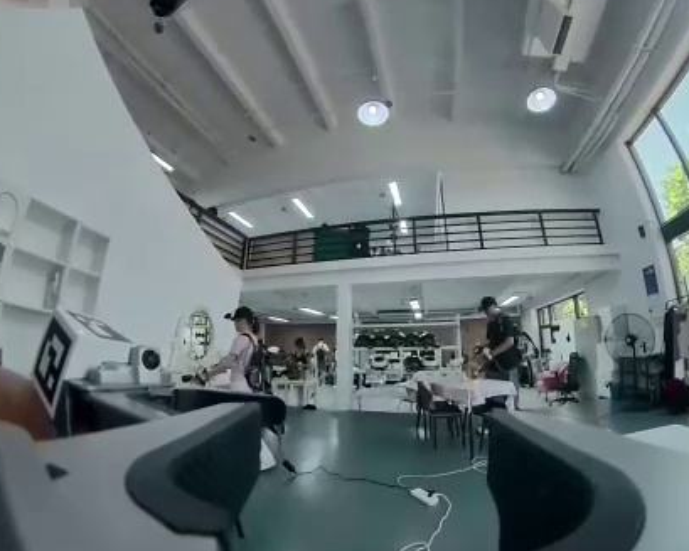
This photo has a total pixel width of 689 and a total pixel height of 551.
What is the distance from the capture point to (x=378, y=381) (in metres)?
5.305

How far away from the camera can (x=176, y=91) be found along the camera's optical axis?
4.883 metres

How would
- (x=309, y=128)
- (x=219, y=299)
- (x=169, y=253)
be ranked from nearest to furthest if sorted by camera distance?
(x=169, y=253), (x=219, y=299), (x=309, y=128)

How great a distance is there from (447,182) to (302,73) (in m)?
4.075

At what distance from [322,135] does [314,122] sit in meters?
0.471

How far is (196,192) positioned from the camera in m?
7.738

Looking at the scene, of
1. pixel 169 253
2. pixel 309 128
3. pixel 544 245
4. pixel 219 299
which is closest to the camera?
pixel 169 253

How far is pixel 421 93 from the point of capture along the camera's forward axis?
4.917 meters

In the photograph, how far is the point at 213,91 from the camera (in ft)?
16.551

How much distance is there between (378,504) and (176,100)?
8.140m

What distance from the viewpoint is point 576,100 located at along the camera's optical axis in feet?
11.600

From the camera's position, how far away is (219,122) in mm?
5942

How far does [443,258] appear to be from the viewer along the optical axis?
461.5 centimetres

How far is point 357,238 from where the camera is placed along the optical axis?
5732 mm

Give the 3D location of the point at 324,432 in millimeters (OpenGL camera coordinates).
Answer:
(-349, -2367, -3493)

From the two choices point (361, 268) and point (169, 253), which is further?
point (361, 268)

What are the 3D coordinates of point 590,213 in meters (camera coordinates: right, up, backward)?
(5.472, 1.494, -4.168)

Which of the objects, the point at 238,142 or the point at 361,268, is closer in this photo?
the point at 361,268

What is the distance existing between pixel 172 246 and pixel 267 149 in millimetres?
5404

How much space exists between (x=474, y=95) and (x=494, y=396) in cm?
595.2

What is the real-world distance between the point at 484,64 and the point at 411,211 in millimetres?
4560

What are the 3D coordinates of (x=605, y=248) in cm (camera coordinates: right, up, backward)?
(536.0, 63.4, -371.8)

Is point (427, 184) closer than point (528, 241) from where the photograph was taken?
No
